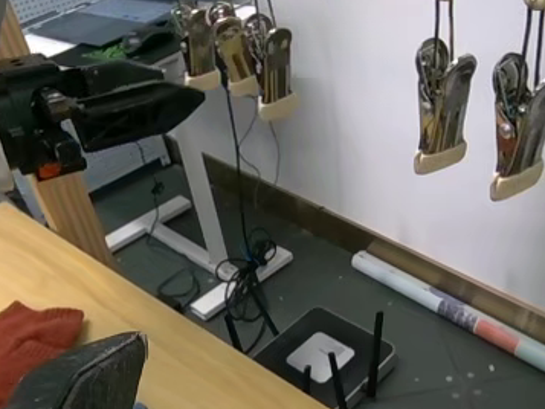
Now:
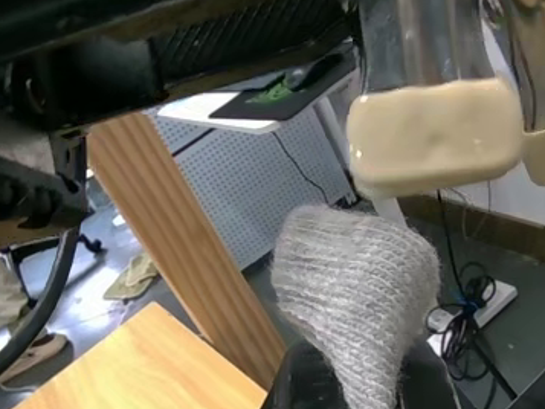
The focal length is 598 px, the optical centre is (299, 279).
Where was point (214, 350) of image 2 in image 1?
[59, 236]
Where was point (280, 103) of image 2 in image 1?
[115, 63]
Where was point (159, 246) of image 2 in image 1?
hidden
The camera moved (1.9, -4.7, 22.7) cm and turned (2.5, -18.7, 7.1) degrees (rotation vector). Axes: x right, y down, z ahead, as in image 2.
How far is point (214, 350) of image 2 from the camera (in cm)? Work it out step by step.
Match in image 1: (59, 236)
Lens distortion: small
Corrected for the turn = (59, 236) rotated by (-2.5, 18.7, -7.1) degrees = (264, 281)
Disparity in y = 281 - 350 = -69 px
Pixels from centre = 281 - 279 = 2 px
Depth = (focal length * move down - pixels from centre * move ahead) / disparity = (598 * (-4.7) - 2 * 22.7) / (-69) = (-2810.6 - 45.4) / (-69) = -2856 / (-69) = 41.4 cm
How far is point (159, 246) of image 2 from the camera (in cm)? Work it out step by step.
Match in image 1: hidden, so can't triangulate
Depth by eye ≈ 37.4 cm
